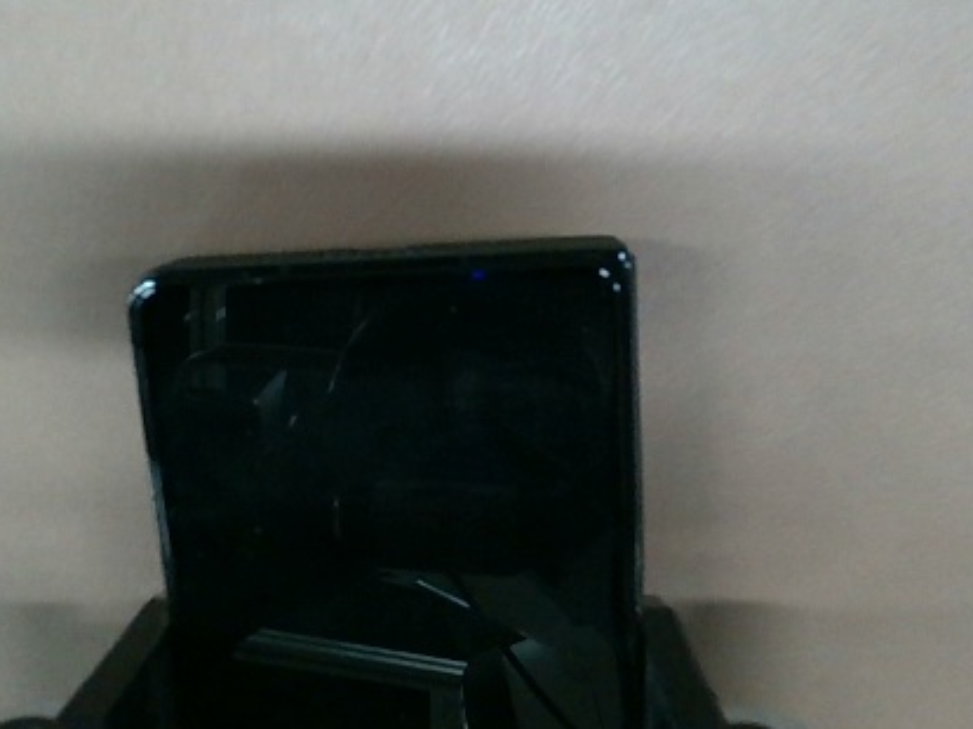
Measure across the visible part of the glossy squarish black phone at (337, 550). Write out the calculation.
Physical span ≈ 6.8 cm
Opposite edges: (165, 556), (637, 542)
Apparent span = √((637 - 165)² + (556 - 542)²) = 472 px
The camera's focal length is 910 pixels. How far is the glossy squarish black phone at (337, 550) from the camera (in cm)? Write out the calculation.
Depth = focal length × physical span / apparent span = 910 × 6.8 / 472 = 13.1 cm
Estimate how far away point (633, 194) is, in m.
0.133
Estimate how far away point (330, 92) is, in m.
0.129
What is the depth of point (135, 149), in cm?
13.0
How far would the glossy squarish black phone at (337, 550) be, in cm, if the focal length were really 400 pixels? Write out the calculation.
Depth = focal length × physical span / apparent span = 400 × 6.8 / 472 = 5.8 cm
